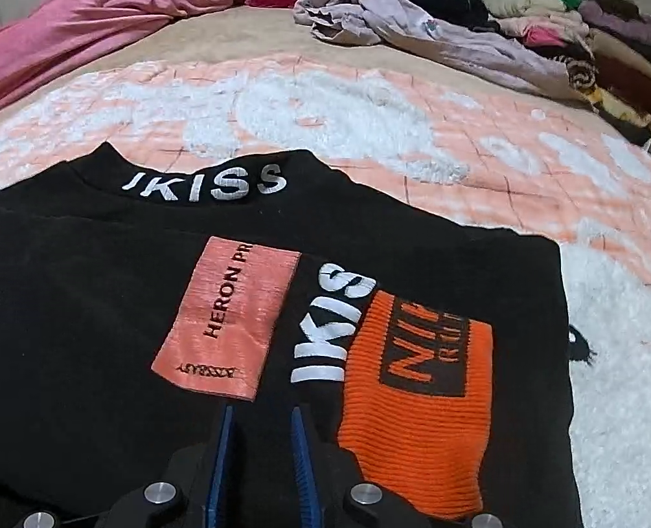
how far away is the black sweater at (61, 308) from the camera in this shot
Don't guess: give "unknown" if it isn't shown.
Approx. 13 centimeters

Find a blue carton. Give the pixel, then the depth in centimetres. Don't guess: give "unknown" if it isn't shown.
unknown

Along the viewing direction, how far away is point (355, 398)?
Approx. 12 centimeters

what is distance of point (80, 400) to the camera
Approx. 11 centimeters

